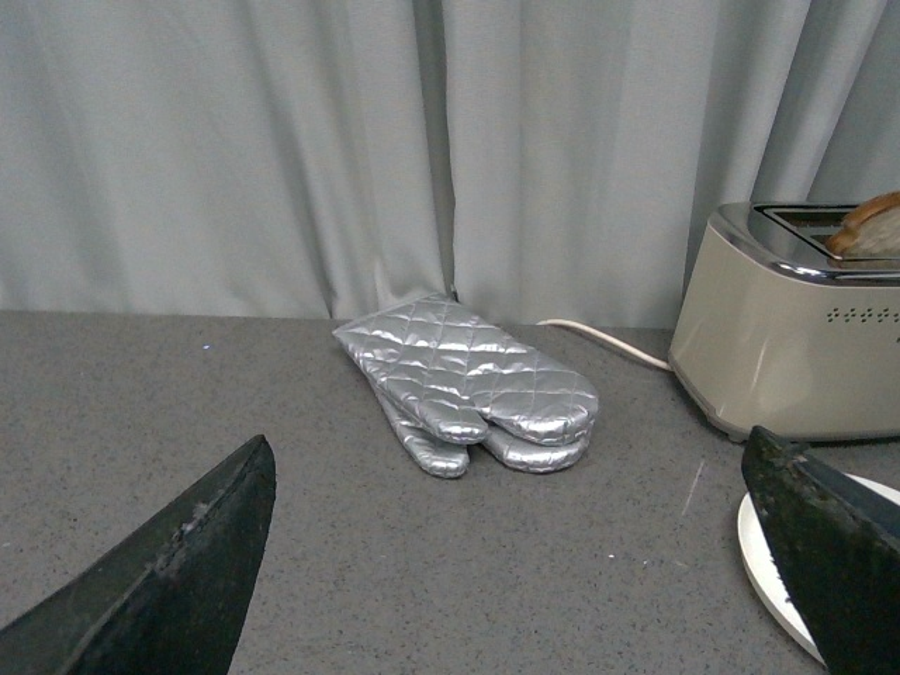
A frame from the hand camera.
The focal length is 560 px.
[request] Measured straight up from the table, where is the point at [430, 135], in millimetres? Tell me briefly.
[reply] It's 220 millimeters up.
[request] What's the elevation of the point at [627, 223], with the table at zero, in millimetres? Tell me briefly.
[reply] Its height is 139 millimeters.
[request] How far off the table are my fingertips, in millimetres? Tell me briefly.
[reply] I'd estimate 278 millimeters.
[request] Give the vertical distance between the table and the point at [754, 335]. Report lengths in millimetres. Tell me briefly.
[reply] Its height is 112 millimeters.
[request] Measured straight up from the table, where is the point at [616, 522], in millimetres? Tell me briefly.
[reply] Its height is 0 millimeters.
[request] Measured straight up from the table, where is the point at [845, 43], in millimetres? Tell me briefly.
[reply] It's 317 millimeters up.
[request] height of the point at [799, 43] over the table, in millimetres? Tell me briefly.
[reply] Its height is 315 millimeters.
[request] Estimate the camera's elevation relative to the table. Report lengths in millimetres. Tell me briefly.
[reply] The camera is at 348 millimeters.
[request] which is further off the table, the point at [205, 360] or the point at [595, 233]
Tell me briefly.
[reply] It's the point at [595, 233].
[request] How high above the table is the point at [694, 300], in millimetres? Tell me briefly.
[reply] Its height is 100 millimeters.
